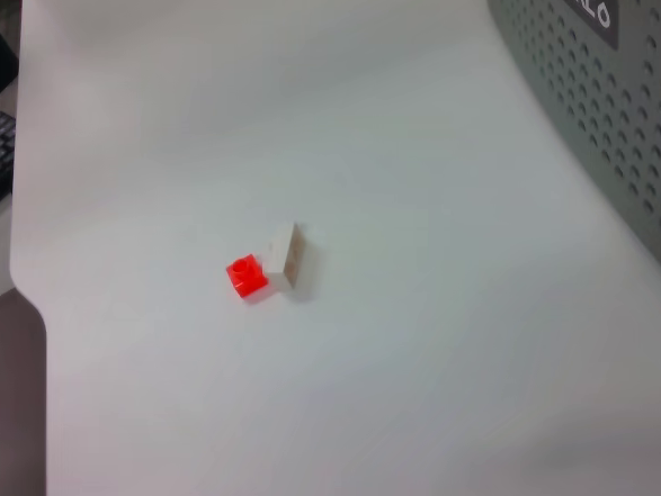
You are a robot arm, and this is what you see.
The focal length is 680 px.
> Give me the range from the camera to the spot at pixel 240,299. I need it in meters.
Approximately 0.341m.
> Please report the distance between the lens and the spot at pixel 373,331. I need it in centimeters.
Approximately 30.8cm.
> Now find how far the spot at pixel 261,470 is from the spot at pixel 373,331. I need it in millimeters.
Approximately 76mm.
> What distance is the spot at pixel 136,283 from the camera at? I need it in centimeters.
Approximately 36.7cm.
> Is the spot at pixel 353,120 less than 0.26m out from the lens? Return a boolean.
False
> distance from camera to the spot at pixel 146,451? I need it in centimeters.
Approximately 30.5cm.
